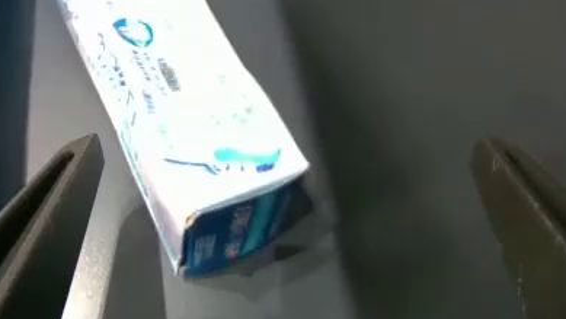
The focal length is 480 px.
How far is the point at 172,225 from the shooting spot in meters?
0.115

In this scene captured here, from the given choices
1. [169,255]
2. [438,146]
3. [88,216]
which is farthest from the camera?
[438,146]

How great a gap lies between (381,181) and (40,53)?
131 mm

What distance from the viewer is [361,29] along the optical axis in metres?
0.196

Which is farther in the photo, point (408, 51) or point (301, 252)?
point (408, 51)

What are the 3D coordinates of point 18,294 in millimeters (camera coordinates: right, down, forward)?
(-46, 23, 78)

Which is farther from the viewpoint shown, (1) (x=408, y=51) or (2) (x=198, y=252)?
(1) (x=408, y=51)

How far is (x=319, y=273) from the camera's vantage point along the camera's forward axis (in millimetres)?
147

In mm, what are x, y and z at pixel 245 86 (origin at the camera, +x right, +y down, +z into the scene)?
(-10, -19, 128)

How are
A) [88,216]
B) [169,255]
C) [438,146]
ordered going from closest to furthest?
1. [88,216]
2. [169,255]
3. [438,146]

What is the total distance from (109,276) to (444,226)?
106 mm

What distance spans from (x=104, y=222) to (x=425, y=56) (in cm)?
13.5

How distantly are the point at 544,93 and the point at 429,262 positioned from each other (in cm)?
8.7

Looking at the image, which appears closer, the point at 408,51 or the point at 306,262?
the point at 306,262

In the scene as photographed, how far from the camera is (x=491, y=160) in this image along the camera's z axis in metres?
0.115

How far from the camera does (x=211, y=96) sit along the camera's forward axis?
125mm

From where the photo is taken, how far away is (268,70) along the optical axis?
0.597 ft

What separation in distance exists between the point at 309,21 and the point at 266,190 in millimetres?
104

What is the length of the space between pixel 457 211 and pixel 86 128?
12.7 centimetres

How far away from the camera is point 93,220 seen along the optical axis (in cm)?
14.5

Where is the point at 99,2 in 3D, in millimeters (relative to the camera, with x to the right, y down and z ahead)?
(-53, -46, 135)

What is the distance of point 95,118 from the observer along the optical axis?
0.527 ft

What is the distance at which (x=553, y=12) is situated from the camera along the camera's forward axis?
211 millimetres
